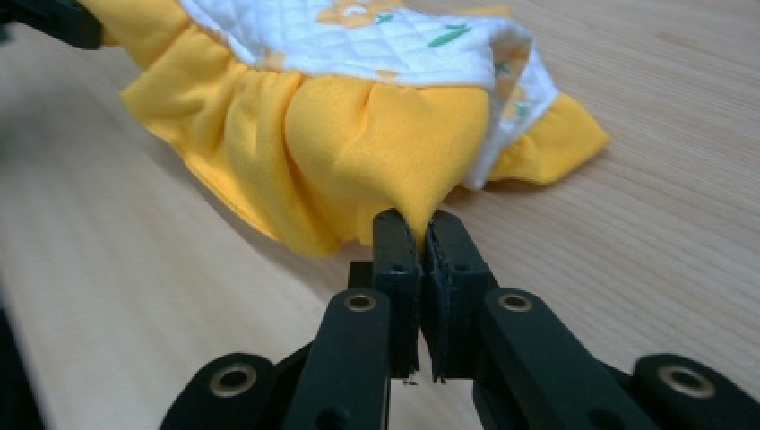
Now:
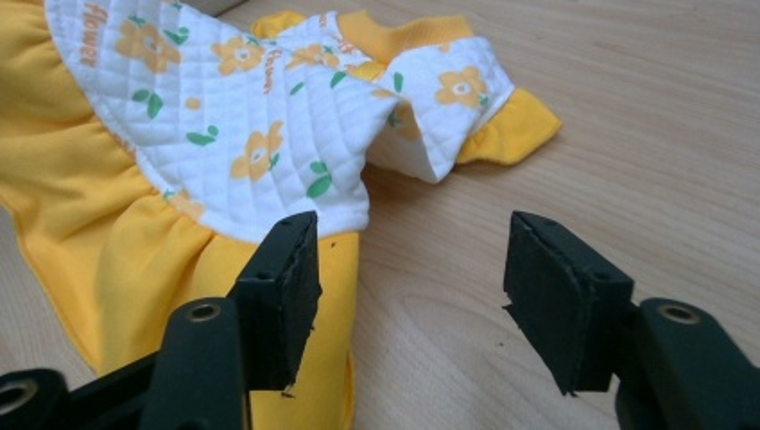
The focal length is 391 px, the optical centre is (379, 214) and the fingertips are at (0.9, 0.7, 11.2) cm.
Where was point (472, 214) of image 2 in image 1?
[500, 240]
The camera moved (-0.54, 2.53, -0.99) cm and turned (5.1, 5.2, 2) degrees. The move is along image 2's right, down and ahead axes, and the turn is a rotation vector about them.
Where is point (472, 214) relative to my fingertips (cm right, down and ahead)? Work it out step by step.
Same point in image 1: (500, 240)
Lens distortion: small
Without the rotation = (500, 240) rotated by (-5.1, -5.2, -2) degrees = (464, 271)
Disparity in y = 271 − 214 = 57 px
Pixels from centre = 271 − 214 = 57 px
Depth = (focal length × move down − pixels from centre × move ahead) / disparity = (391 × 2.53 − 57 × (-0.99)) / 57 = (989.23 − (-56.43)) / 57 = 1045.66 / 57 = 18.3 cm
Right of the camera = (x − centre x) × depth / focal length = (472 − 379) × 18.3 / 391 = 4.4 cm
Down from the camera = (y − centre y) × depth / focal length = (214 − 214) × 18.3 / 391 = 0.0 cm
From the fingertips = (right, down, depth) − fingertips = (4.4, 0.0, 18.3) − (0.9, 0.7, 11.2) = (3.5, -0.7, 7.1) cm
Between the fingers? no
